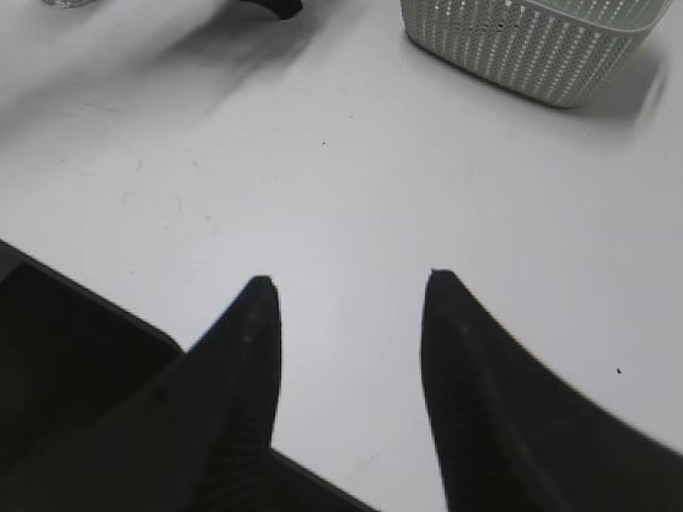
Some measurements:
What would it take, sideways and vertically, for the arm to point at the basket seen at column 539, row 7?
Right: 136 millimetres, up: 17 millimetres.
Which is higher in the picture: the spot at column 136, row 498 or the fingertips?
The fingertips.
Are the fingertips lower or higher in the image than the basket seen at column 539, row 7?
Lower.
